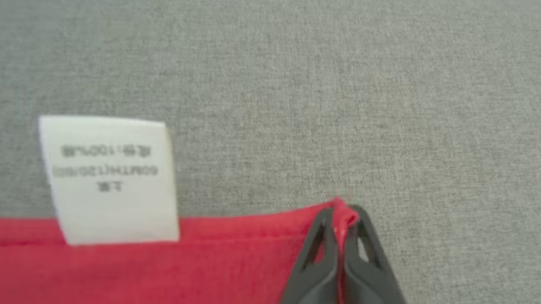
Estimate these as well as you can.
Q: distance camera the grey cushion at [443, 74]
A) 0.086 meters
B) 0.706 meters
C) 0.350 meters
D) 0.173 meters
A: D) 0.173 meters
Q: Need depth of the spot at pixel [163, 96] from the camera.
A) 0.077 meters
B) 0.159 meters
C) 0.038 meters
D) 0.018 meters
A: B) 0.159 meters
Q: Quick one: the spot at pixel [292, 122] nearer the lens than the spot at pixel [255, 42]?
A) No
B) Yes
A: B) Yes
